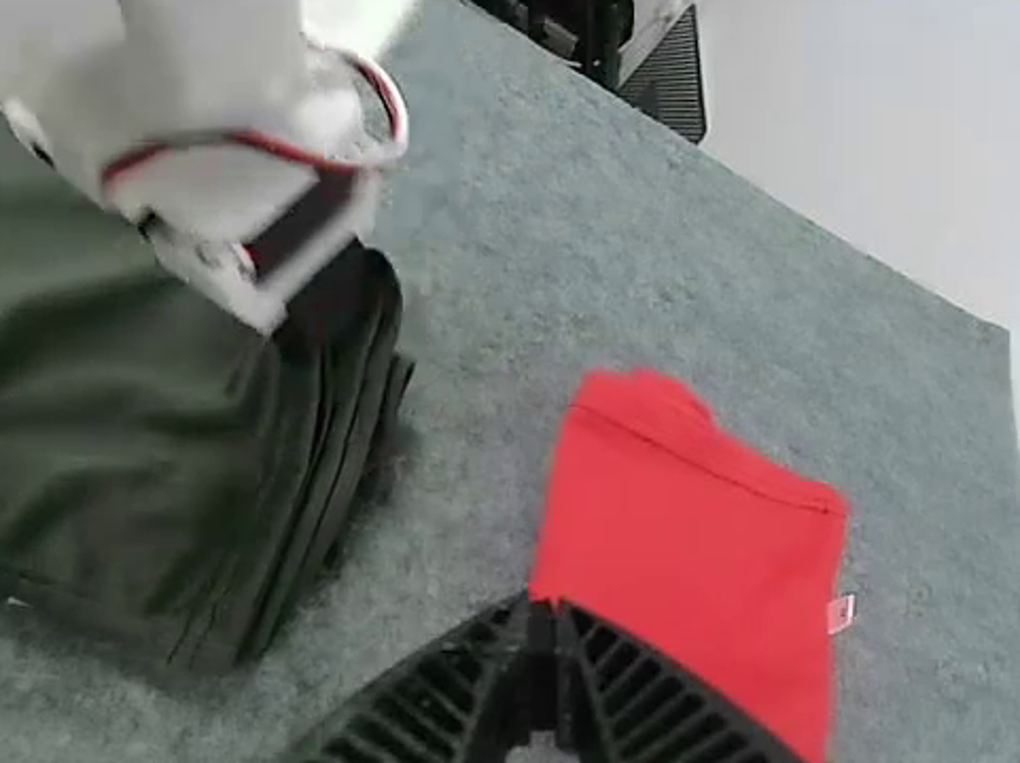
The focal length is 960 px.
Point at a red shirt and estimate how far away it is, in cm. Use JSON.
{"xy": [683, 556], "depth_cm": 41.8}
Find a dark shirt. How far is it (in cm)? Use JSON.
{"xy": [124, 460], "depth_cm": 32.2}
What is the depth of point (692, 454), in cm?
44.6
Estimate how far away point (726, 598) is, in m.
0.420
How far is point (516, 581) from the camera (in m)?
0.386
